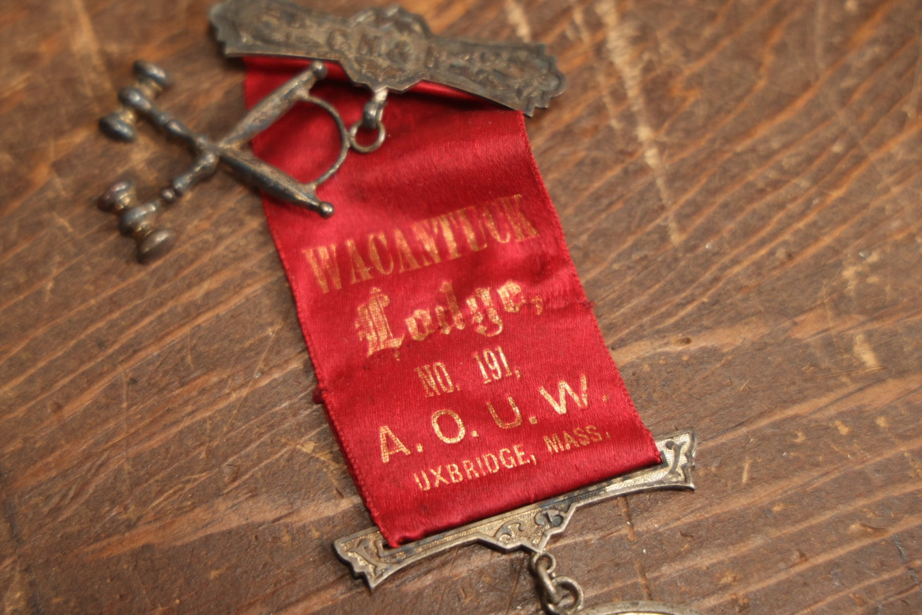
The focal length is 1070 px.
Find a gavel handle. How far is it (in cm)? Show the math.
Location: (274, 106)
Edges: (222, 146), (324, 66)
Size in pixels = √((324 - 222)² + (146 - 66)²) = 130 px
Physical size ≈ 1.8 cm
Depth = focal length · physical size / size in pixels = 1070 · 1.8 / 130 = 14.8 cm
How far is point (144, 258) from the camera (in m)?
0.150
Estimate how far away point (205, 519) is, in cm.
14.0
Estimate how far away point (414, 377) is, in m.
0.143
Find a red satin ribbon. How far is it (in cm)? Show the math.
Location: (445, 310)
Edges: (298, 62), (530, 501)
Size in pixels = √((530 - 298)² + (501 - 62)²) = 497 px
Physical size ≈ 6.8 cm
Depth = focal length · physical size / size in pixels = 1070 · 6.8 / 497 = 14.6 cm
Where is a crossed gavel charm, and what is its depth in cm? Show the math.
Location: (220, 151)
Edges: (99, 198), (378, 118)
Size in pixels = √((378 - 99)² + (198 - 118)²) = 290 px
Physical size ≈ 4.1 cm
Depth = focal length · physical size / size in pixels = 1070 · 4.1 / 290 = 15.1 cm
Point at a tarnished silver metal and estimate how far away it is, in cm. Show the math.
Location: (521, 518)
Edges: (352, 568), (692, 466)
Size in pixels = √((692 - 352)² + (568 - 466)²) = 355 px
Physical size ≈ 4.6 cm
Depth = focal length · physical size / size in pixels = 1070 · 4.6 / 355 = 13.9 cm
